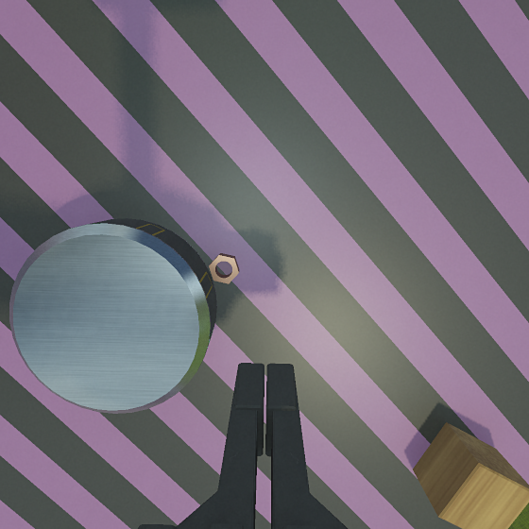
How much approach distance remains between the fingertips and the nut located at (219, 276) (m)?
0.071 m.

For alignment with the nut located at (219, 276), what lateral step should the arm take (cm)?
2.3 cm to the left.

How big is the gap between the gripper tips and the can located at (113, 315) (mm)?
74 mm.

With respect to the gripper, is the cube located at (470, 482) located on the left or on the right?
Right.

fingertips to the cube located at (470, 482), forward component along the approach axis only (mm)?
12 mm.

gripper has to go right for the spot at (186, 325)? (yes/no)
No.

